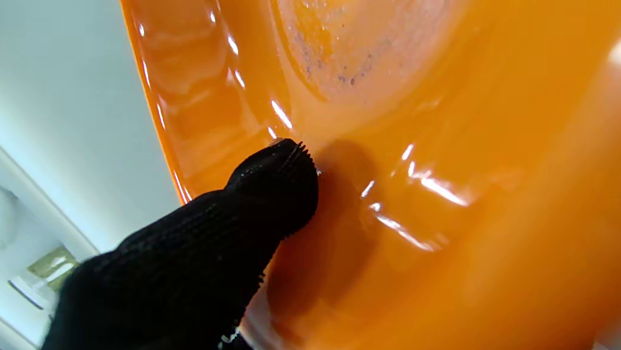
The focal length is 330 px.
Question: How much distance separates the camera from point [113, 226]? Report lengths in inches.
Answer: ~13.4 in

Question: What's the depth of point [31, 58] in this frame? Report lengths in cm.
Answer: ~30.3 cm

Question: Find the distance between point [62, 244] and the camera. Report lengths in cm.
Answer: ~33.3 cm

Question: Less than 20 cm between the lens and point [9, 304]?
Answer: no

